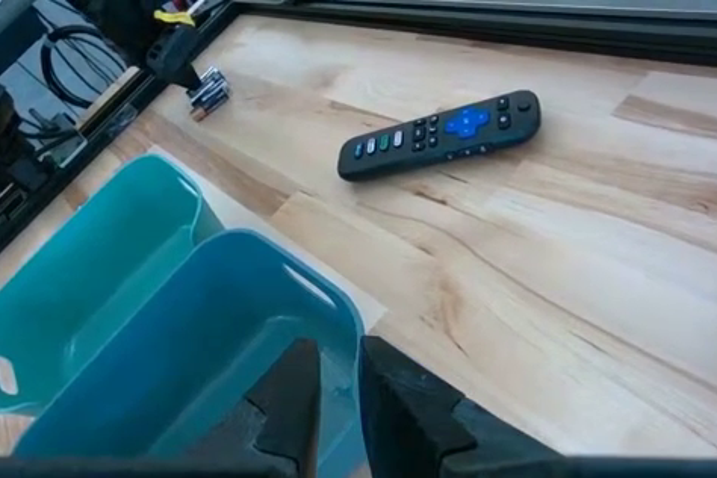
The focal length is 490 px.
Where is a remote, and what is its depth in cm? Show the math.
Position in the image: (495, 123)
Edge pixels: (338, 167), (539, 111)
Size in the image = sqrt((539 - 338)^2 + (167 - 111)^2) = 209 px
True size: about 13.8 cm
Depth = focal length * true size / size in the image = 490 * 13.8 / 209 = 32.4 cm
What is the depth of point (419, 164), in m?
0.345
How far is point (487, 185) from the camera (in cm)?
31.7
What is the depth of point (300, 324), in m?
0.322
